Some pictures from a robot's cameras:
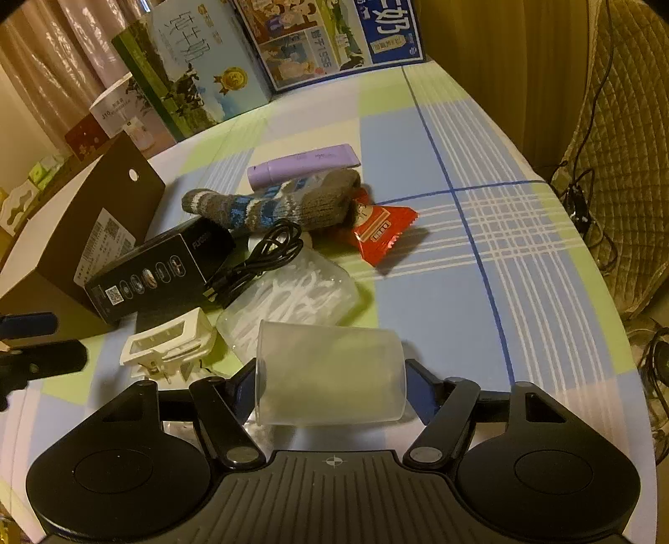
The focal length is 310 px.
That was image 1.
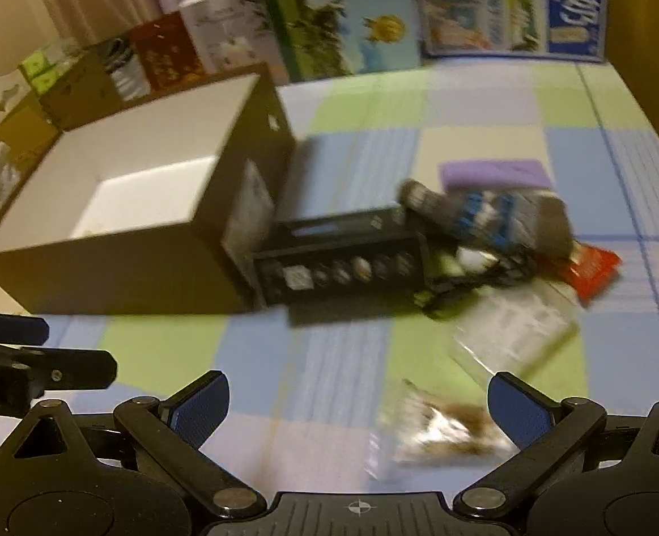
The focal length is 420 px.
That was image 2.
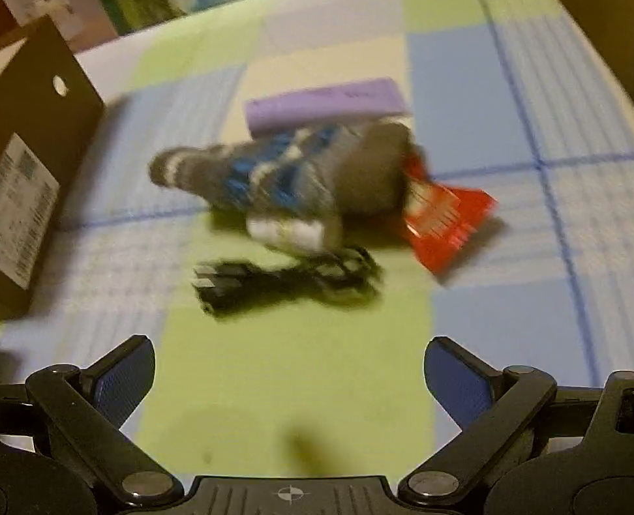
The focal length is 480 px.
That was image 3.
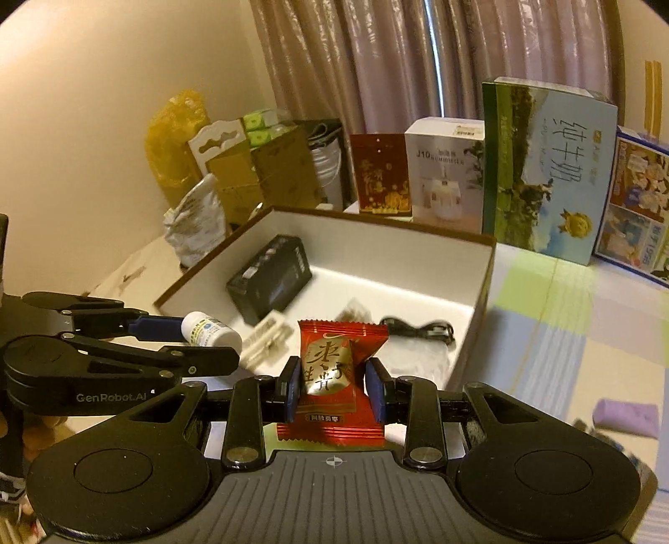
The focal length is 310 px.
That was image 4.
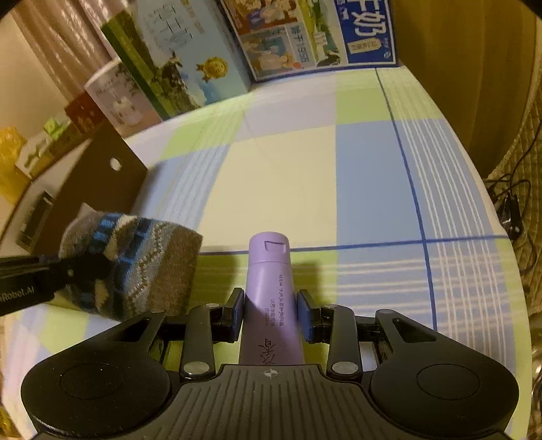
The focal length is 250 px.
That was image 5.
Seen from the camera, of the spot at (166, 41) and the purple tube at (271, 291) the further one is the spot at (166, 41).
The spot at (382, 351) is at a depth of 2.7 in.
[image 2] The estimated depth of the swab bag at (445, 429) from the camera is 9.4 in.
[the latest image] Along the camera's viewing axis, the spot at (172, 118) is 18.5 in out.
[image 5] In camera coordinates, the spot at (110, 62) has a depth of 14.7 in.
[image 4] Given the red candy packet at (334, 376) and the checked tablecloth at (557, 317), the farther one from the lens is the checked tablecloth.
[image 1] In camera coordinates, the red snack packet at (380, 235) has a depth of 8.3 in.
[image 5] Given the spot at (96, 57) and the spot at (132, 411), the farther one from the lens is the spot at (96, 57).
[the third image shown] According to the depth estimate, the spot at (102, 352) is 10.6 in from the camera.
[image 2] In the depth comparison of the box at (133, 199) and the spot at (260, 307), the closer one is the spot at (260, 307).
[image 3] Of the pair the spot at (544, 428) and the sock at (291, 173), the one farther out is the sock at (291, 173).
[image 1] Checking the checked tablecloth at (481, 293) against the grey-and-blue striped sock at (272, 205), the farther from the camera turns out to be the grey-and-blue striped sock.
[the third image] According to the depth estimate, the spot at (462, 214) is 9.4 in from the camera.
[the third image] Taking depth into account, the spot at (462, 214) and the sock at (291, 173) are 3.5 in apart.
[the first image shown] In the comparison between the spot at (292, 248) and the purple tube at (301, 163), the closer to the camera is the spot at (292, 248).
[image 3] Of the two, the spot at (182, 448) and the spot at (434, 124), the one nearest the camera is the spot at (182, 448).
